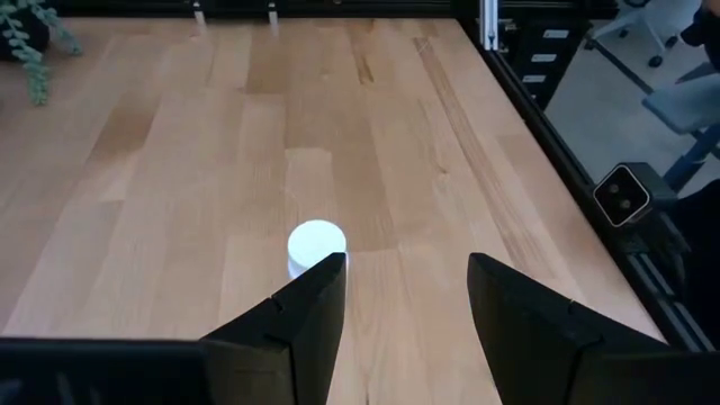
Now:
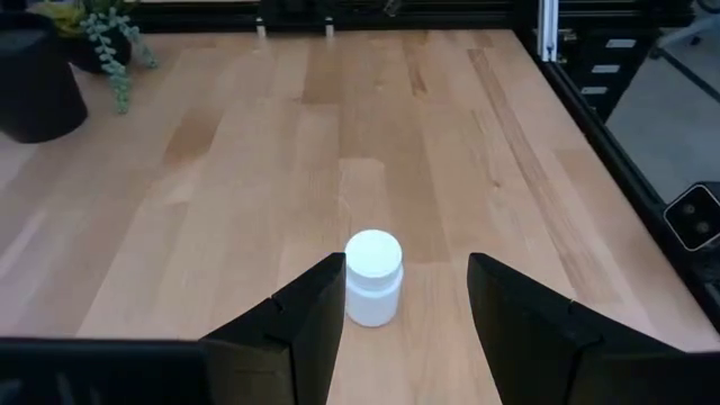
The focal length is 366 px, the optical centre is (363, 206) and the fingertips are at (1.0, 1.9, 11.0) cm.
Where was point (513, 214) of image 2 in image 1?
[458, 199]
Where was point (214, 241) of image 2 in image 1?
[152, 239]
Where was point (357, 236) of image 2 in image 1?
[301, 227]
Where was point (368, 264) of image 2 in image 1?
[312, 254]
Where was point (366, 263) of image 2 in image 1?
[310, 253]
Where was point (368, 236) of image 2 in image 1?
[313, 226]
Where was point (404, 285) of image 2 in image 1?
[352, 273]
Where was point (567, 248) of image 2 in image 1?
[509, 229]
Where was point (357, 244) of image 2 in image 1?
[301, 234]
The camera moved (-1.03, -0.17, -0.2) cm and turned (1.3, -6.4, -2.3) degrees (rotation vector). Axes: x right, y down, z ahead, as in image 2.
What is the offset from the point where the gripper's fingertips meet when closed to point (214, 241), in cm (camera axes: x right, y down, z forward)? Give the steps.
Same point in image 1: (152, 239)
Lens distortion: small, but the shift is too small to rely on once the turn is undone
Depth ≈ 31.1 cm
Right of the camera = (x - centre x) · depth / focal length = (214 - 363) · 31.1 / 366 = -12.7 cm
Down from the camera = (y - centre y) · depth / focal length = (241 - 206) · 31.1 / 366 = 3.0 cm
Offset = (right, down, depth) - fingertips = (-12.7, 3.0, 31.1) - (1.0, 1.9, 11.0) = (-13.7, 1.1, 20.1) cm
Between the fingers? no
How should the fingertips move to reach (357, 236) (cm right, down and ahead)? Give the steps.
Same point in image 1: (301, 227)
Lens distortion: small
Without the rotation = (301, 227) rotated by (-1.3, 6.4, 2.3) degrees = (341, 233)
Disparity in x = 341 - 357 = -16 px
Pixels from centre = 341 - 363 = -22 px
Depth = (focal length · move right - pixels from centre · move ahead) / disparity = (366 · (-1.03) - (-22) · (-0.2)) / (-16) = (-376.98 - 4.4) / (-16) = -381.38 / (-16) = 23.8 cm
Right of the camera = (x - centre x) · depth / focal length = (357 - 363) · 23.8 / 366 = -0.4 cm
Down from the camera = (y - centre y) · depth / focal length = (236 - 206) · 23.8 / 366 = 2.0 cm
Offset = (right, down, depth) - fingertips = (-0.4, 2.0, 23.8) - (1.0, 1.9, 11.0) = (-1.4, 0.1, 12.8) cm
Between the fingers? no
